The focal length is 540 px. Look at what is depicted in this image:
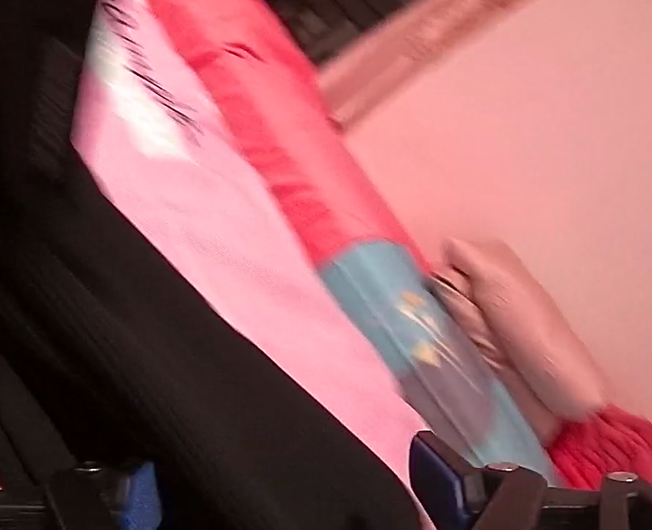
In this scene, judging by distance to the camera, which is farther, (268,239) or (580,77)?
(580,77)

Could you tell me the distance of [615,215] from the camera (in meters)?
1.29

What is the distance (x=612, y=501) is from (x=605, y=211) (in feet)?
4.62

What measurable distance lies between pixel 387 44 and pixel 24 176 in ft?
5.10

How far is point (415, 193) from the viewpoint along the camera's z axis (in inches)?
57.53

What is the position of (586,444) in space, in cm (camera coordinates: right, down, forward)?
(62.8, 41.6, 116.2)

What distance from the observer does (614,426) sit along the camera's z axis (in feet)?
3.82

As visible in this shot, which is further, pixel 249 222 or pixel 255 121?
pixel 255 121

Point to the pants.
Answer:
[154, 301]

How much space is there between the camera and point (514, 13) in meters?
1.39

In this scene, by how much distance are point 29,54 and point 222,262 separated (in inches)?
7.86

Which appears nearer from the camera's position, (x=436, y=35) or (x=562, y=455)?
(x=562, y=455)

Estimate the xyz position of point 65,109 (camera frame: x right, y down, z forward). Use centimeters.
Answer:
(-5.4, -3.4, 10.4)

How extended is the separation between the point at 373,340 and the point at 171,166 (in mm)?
556

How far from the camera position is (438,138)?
1450 millimetres

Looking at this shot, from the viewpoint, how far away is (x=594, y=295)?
50.99 inches

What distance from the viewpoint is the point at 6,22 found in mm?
88

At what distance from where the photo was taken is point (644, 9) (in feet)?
4.12
